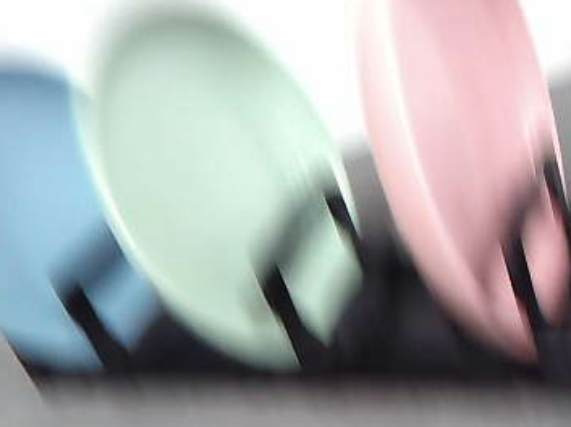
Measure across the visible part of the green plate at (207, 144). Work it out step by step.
Real size ≈ 19.2 cm
Opposite edges: (114, 37), (331, 331)
Size in the image = sqrt((331 - 114)^2 + (331 - 37)^2) = 365 px
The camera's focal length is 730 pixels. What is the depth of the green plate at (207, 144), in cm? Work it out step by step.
Depth = focal length * real size / size in the image = 730 * 19.2 / 365 = 38.4 cm
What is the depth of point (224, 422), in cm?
41.4
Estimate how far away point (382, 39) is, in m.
0.266
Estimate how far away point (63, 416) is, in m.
0.484
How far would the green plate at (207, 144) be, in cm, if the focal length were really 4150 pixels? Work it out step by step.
Depth = focal length * real size / size in the image = 4150 * 19.2 / 365 = 218.3 cm
